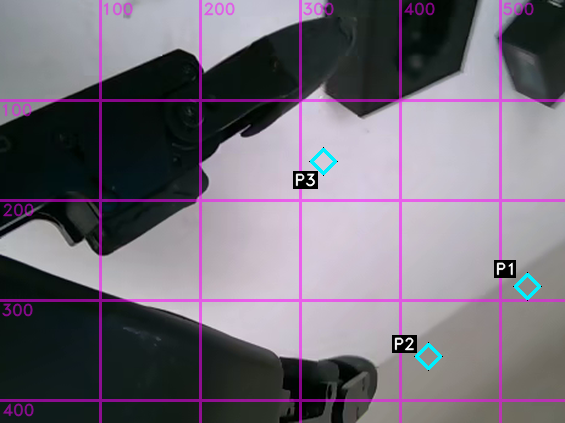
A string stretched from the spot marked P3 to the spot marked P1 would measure 77.6 cm.
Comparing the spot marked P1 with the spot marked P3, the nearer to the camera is the spot marked P3.
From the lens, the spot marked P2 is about 91.1 cm away.
